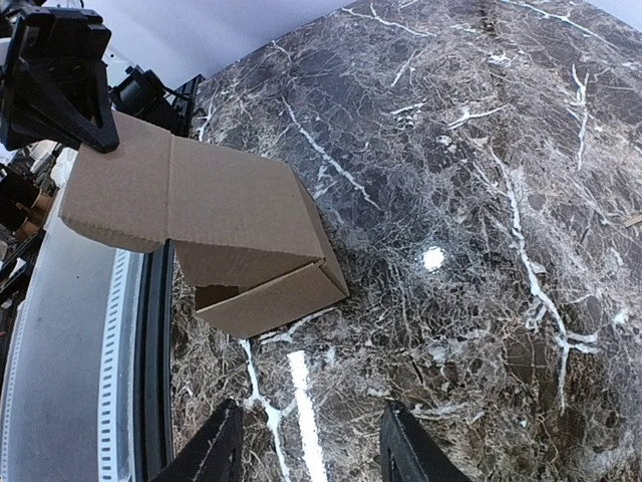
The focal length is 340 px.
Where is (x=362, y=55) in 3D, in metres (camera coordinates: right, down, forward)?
(0.076, -0.275, 0.455)

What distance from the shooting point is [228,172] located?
0.238 metres

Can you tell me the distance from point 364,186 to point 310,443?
0.229m

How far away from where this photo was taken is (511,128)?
0.922 feet

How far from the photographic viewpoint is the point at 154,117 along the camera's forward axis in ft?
1.748

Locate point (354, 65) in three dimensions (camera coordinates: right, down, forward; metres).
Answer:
(0.061, -0.252, 0.446)

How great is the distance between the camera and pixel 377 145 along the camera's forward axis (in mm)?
343

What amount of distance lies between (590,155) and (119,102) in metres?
0.630

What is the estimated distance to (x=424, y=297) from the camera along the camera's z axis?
9.55 inches

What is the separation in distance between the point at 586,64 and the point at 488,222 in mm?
263

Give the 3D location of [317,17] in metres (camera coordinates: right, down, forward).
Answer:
(0.013, -0.480, 0.631)

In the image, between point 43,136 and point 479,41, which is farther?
point 479,41

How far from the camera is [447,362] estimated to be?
211 millimetres

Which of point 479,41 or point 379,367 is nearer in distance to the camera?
point 379,367

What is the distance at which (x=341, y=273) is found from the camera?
0.270 m

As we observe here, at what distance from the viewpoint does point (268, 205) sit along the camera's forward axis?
0.237 meters

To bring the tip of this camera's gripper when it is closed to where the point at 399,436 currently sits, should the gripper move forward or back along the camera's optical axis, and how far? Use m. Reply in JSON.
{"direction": "back", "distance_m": 0.021}

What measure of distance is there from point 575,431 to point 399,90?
380 mm

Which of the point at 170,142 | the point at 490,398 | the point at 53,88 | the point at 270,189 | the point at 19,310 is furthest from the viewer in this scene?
the point at 19,310

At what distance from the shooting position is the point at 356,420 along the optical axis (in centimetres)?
21.7

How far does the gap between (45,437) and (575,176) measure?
70.1 centimetres

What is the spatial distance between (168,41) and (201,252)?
0.697m

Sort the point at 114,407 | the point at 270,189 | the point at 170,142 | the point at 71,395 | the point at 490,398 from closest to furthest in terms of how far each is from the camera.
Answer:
the point at 490,398 < the point at 170,142 < the point at 270,189 < the point at 114,407 < the point at 71,395

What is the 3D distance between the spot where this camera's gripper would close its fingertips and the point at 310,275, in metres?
0.142

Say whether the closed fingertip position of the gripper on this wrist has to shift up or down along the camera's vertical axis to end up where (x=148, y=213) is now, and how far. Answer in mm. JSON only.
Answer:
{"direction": "up", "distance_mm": 67}

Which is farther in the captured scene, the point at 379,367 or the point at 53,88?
the point at 379,367

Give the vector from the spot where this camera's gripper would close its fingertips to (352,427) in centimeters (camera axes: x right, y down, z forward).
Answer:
(2.8, 7.7, 12.1)
